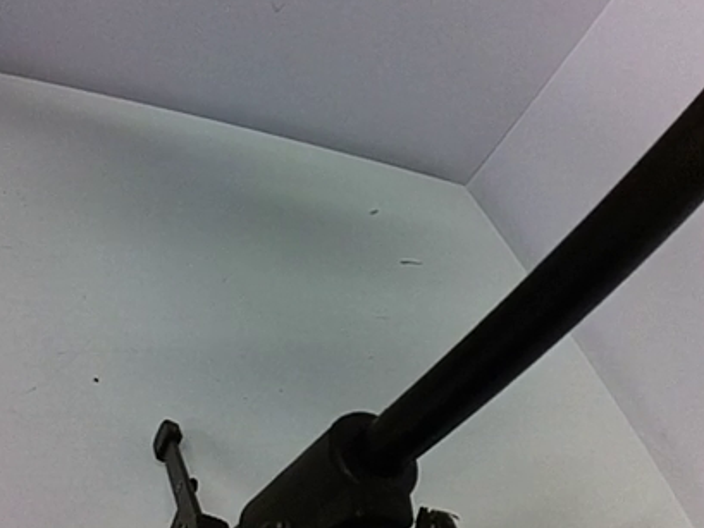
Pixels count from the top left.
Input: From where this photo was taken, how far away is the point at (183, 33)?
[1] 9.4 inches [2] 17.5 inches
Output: 2
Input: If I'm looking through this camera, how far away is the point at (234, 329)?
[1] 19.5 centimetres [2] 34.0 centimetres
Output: 2
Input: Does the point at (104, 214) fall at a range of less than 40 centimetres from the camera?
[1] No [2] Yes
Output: 2
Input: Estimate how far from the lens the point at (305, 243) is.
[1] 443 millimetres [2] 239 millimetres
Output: 1
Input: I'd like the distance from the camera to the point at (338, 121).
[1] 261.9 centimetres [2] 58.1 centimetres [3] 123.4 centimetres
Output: 2
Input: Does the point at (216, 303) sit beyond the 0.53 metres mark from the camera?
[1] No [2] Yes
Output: 1
